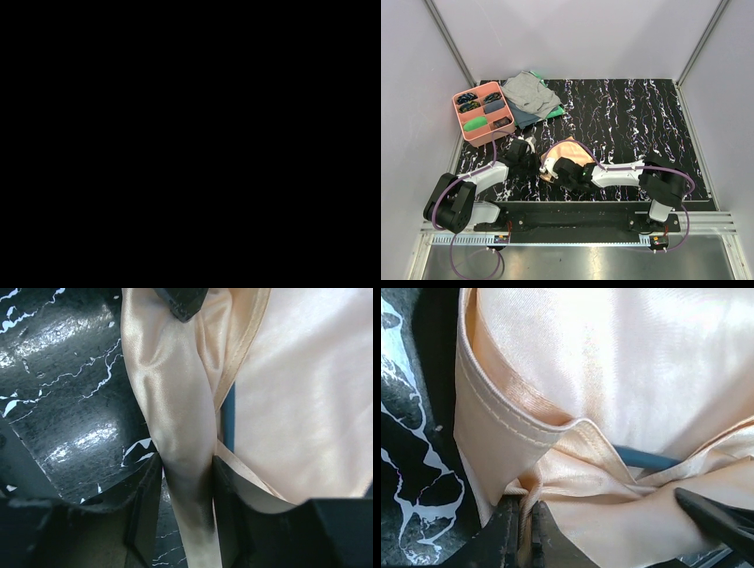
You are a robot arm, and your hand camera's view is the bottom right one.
- the camera and the napkin at <626, 335> more than 0.1m apart? Answer yes or no.
= Yes
- Please report how much more distance separates the camera from the slim blue utensil at <645, 458> than from the point at <740, 536>. (in metres) Digits only.
= 0.030
- Please report how much more distance separates the camera from the point at <691, 318> than from the point at <588, 439>. (in metres) Digits only.
= 0.025
- Compare the depth of the point at <730, 516> and the point at <463, 534>; which is closer to the camera?
= point at <463, 534>
- Which one is more distant from the lens: the point at <419, 310> or the point at <601, 366>?
= point at <601, 366>
- How far does the point at <730, 516> sit from the napkin at <626, 335>? (in metres) Digits only.
= 0.101
- I need the actual distance from the point at <419, 310> to the slim blue utensil at <645, 458>, not the on-screen one. (in metres) Digits only.
= 0.131
